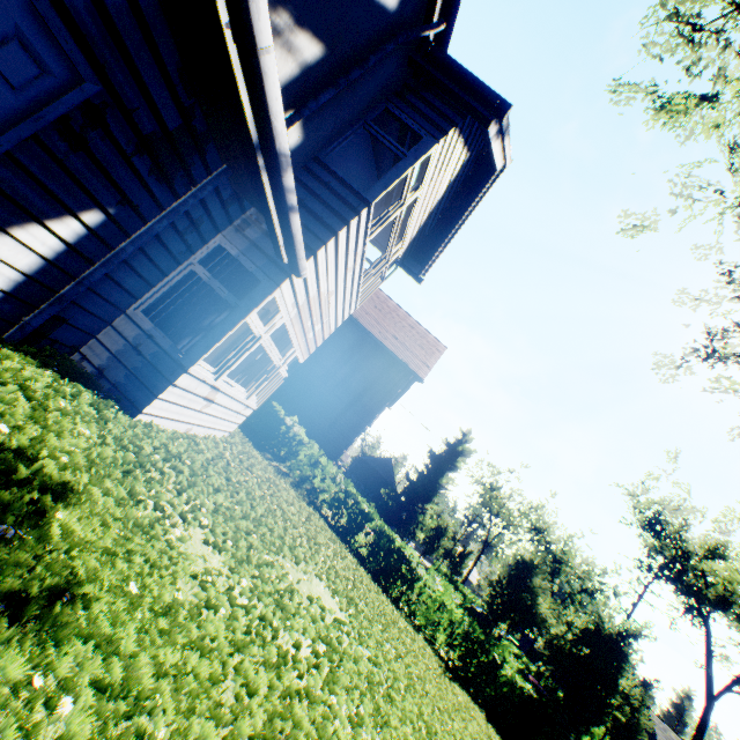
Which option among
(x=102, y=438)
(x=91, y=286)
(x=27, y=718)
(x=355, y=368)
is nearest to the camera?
(x=27, y=718)

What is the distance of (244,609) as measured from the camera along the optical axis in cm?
366

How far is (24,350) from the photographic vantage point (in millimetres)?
3766

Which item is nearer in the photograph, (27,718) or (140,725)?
(27,718)

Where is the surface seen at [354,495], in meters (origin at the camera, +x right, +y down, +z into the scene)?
(-0.55, 4.42, 13.04)

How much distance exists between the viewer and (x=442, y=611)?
1252 cm

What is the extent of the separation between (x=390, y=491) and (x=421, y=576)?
2647 cm

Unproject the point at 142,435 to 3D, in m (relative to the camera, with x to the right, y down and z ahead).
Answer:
(-2.66, 0.77, 4.34)

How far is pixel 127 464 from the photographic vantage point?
3.64m

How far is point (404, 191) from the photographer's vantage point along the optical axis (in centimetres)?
636

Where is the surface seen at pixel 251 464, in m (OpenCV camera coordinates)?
(-2.65, 2.11, 8.28)

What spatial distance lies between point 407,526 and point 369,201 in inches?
1397

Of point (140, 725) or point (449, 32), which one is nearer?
point (140, 725)

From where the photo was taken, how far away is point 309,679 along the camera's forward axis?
3.66 m

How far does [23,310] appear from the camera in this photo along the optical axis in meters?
3.70

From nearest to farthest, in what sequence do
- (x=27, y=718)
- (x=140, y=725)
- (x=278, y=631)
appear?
1. (x=27, y=718)
2. (x=140, y=725)
3. (x=278, y=631)

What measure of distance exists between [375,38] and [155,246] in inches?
154

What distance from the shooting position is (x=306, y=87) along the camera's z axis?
14.8 ft

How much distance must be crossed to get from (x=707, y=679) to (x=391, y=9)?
4219 centimetres

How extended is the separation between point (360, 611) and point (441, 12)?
32.9 feet

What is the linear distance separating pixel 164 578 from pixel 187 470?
6.21ft

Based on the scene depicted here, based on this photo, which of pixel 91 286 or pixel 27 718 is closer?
pixel 27 718

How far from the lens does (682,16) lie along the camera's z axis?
28.8 feet
